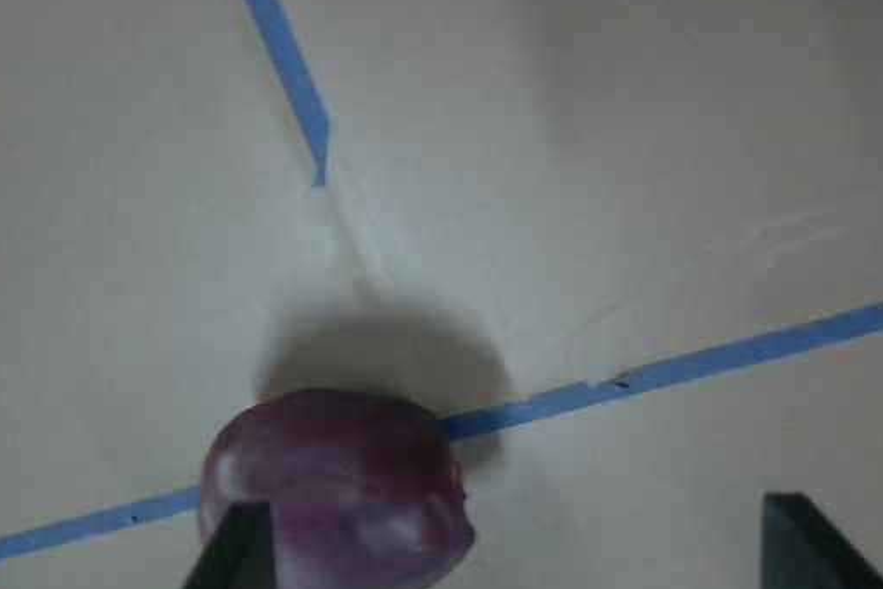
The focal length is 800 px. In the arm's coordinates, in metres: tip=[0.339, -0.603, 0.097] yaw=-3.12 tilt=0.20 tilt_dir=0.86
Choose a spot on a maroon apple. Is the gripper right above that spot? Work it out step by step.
Maroon apple: at (355, 472)
Going straight down, the gripper lands at: (533, 317)
Gap right in the picture: about -0.054 m
Gap up in the picture: about -0.038 m
Picture right, in the arm's axes = (cos(yaw), sin(yaw)) = (cos(-3.12), sin(-3.12)) = (-1.000, -0.022)
Picture up, in the arm's axes = (-sin(yaw), cos(yaw)) = (0.022, -1.000)
Move = gap right * picture right + gap up * picture up = -0.054 * (-1.000, -0.022) + (-0.038) * (0.022, -1.000) = (0.053, 0.039) m
New position = tip + move = (0.339, -0.603) + (0.053, 0.039) = (0.392, -0.564) m
Length of the move = sqrt(0.053^2 + 0.039^2) = 0.066 m
Lined up (within 0.02 m)? 0.066 >= 0.02, so no
